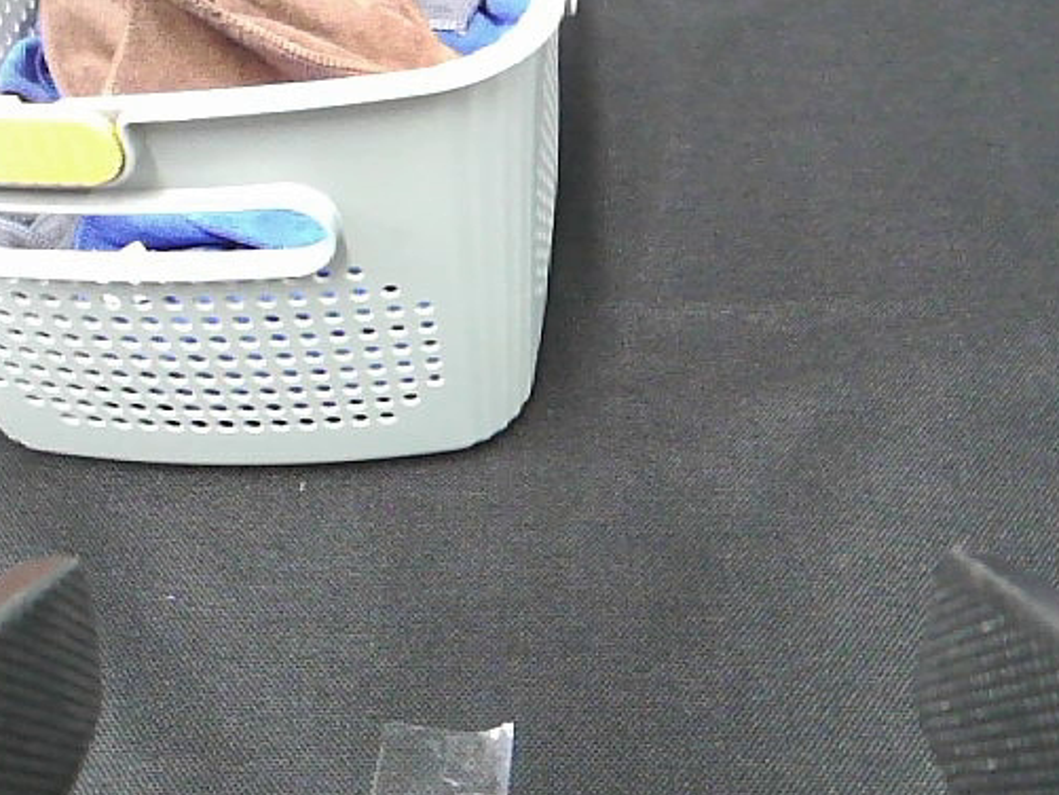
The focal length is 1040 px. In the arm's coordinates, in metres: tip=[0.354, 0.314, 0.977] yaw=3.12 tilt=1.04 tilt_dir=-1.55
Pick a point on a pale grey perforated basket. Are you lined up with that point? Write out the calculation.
Pale grey perforated basket: pixel (263, 349)
Where the gripper would land if lowered straight down: below the picture
Gap right in the picture ≈ -0.091 m
Gap up in the picture ≈ 0.172 m
Picture right, in the arm's axes = (cos(yaw), sin(yaw)) = (cos(3.12), sin(3.12)) = (-1.000, 0.022)
Picture up, in the arm's axes = (-sin(yaw), cos(yaw)) = (-0.022, -1.000)
Move = gap right · picture right + gap up · picture up = -0.091 · (-1.000, 0.022) + 0.172 · (-0.022, -1.000) = (0.087, -0.174) m
New position = tip + move = (0.354, 0.314) + (0.087, -0.174) = (0.441, 0.140) m
Distance to move = √(0.087² + (-0.174)²) = 0.195 m
Lined up (within 0.02 m)? 0.195 ≥ 0.02, so no
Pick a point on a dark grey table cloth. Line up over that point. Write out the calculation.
Dark grey table cloth: pixel (791, 318)
Where the gripper would land if lowered straight down: below the picture
Gap right in the picture ≈ 0.116 m
Gap up in the picture ≈ 0.254 m
Picture right, in the arm's axes = (cos(yaw), sin(yaw)) = (cos(3.12), sin(3.12)) = (-1.000, 0.022)
Picture up, in the arm's axes = (-sin(yaw), cos(yaw)) = (-0.022, -1.000)
Move = gap right · picture right + gap up · picture up = 0.116 · (-1.000, 0.022) + 0.254 · (-0.022, -1.000) = (-0.122, -0.251) m
New position = tip + move = (0.354, 0.314) + (-0.122, -0.251) = (0.232, 0.063) m
Distance to move = √((-0.122)² + (-0.251)²) = 0.279 m
Lined up before moving (within 0.02 m)? 0.279 ≥ 0.02, so no
